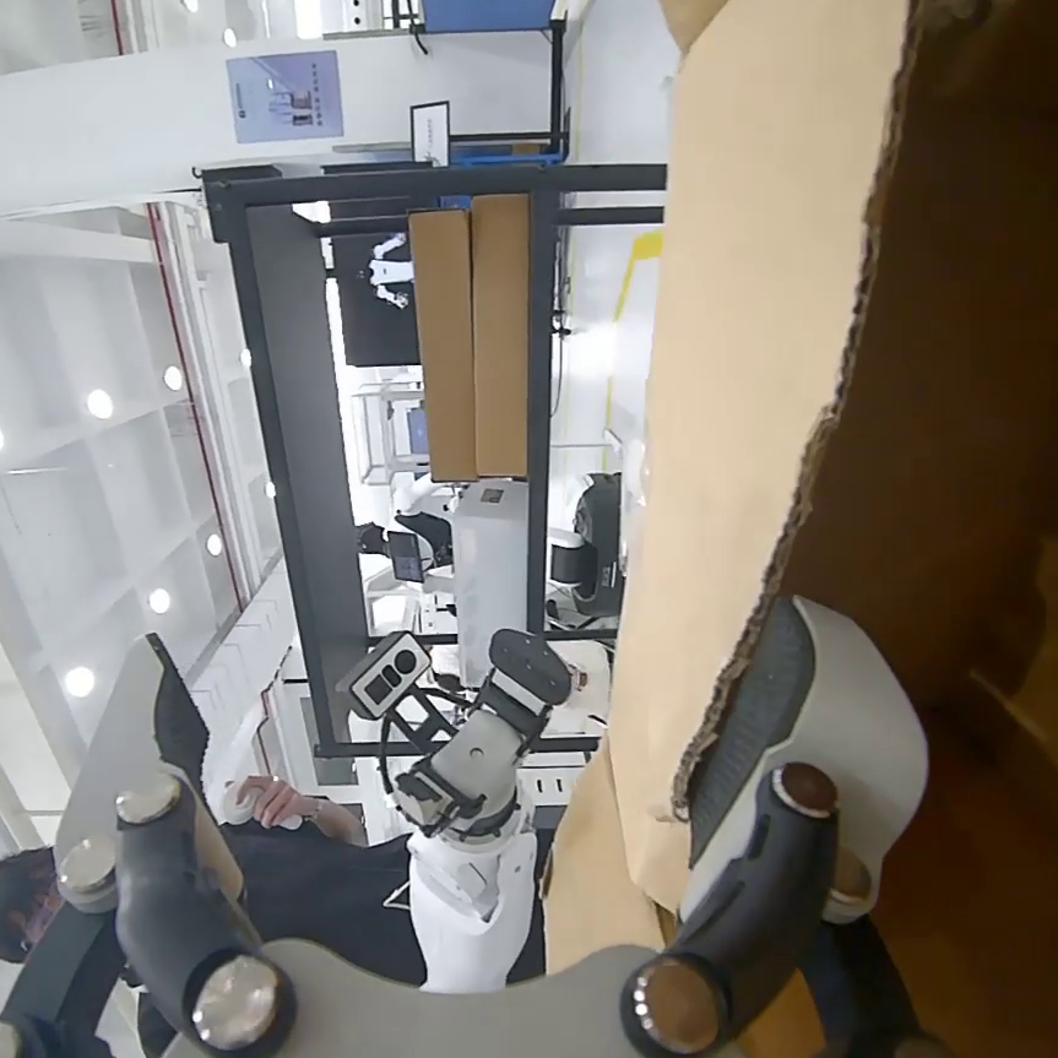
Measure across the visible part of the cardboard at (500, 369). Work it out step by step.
Actual size ≈ 29.3 cm
Opposite edges: (500, 195), (500, 476)
Size in the image = 476 − 195 = 281 px
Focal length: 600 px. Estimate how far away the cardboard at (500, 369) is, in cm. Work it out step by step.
Depth = focal length × actual size ÷ size in the image = 600 × 29.3 ÷ 281 = 62.6 cm
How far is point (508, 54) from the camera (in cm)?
269.2
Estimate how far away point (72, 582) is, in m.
4.085
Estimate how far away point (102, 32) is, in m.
3.570
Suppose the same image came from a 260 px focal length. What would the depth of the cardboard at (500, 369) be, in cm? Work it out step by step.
Depth = focal length × actual size ÷ size in the image = 260 × 29.3 ÷ 281 = 27.1 cm
